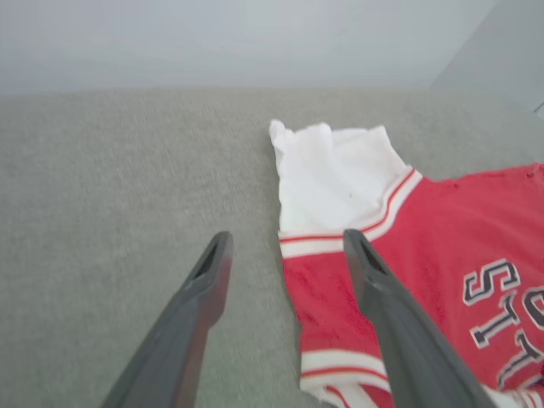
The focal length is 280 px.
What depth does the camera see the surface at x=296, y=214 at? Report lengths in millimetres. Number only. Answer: 232
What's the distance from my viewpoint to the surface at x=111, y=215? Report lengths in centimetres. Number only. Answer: 21.6
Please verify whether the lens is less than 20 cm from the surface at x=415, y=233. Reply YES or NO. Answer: NO
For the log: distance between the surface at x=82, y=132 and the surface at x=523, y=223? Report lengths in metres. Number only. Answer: 0.461
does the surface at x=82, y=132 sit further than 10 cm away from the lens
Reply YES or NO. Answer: YES
